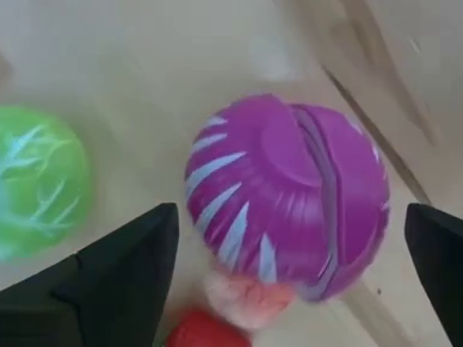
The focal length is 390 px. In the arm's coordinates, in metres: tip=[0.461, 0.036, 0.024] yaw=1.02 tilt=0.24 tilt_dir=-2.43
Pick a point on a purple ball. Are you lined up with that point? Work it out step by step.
Purple ball: at (286, 193)
Going straight down, the gripper lands at: (304, 222)
Error right in the picture ≈ -0.002 m
Error up in the picture ≈ 0.015 m
Picture right, in the arm's axes = (cos(yaw), sin(yaw)) = (cos(1.02), sin(1.02)) = (0.523, 0.852)
Picture up, in the arm's axes = (-sin(yaw), cos(yaw)) = (-0.852, 0.523)
Move = error right × picture right + error up × picture up = -0.002 × (0.523, 0.852) + 0.015 × (-0.852, 0.523) = (-0.014, 0.006) m
New position = tip + move = (0.461, 0.036) + (-0.014, 0.006) = (0.447, 0.042) m
Length of the move = √((-0.014)² + 0.006²) = 0.015 m
Lined up (within 0.02 m)? 0.015 < 0.02, so yes
